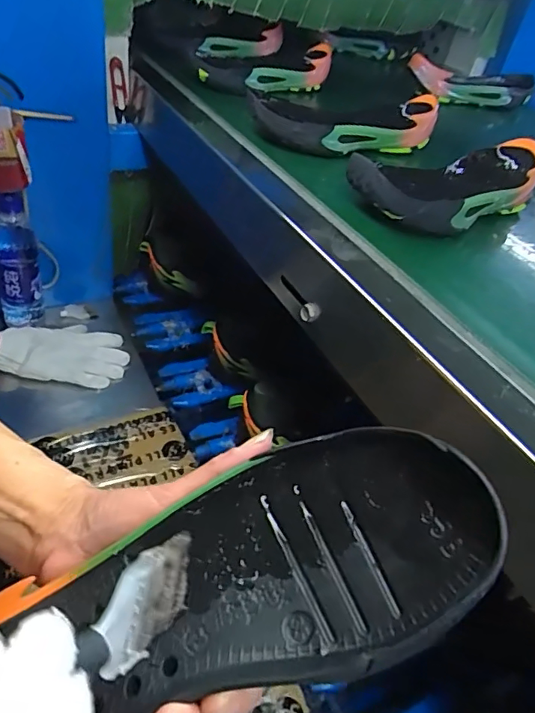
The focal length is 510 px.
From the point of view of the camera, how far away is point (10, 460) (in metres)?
0.28

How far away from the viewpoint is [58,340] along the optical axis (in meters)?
0.77

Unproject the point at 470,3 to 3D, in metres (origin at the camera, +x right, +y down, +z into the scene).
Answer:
(0.363, -0.635, 0.901)

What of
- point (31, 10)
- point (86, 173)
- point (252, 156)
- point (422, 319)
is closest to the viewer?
point (422, 319)

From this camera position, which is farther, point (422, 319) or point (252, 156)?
point (252, 156)

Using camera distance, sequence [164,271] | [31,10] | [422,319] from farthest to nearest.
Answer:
1. [164,271]
2. [31,10]
3. [422,319]

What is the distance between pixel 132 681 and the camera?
0.22 metres

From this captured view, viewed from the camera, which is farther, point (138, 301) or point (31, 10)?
point (138, 301)

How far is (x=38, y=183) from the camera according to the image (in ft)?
2.69

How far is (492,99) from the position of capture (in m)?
0.84

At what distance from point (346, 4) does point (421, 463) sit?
84.5 cm

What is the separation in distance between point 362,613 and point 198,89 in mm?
687

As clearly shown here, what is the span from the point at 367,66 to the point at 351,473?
3.465 ft

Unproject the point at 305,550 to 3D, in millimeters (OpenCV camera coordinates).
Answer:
(17, 87, 237)

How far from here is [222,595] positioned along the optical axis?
0.23 metres

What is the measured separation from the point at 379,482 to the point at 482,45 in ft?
3.70

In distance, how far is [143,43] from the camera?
789 mm

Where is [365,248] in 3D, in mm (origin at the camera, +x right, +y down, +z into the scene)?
(82, -91, 428)

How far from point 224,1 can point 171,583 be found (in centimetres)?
84.9

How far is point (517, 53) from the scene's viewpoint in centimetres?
102.6

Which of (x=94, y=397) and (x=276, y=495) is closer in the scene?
(x=276, y=495)

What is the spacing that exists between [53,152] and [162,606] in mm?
764

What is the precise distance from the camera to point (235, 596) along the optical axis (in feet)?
0.76
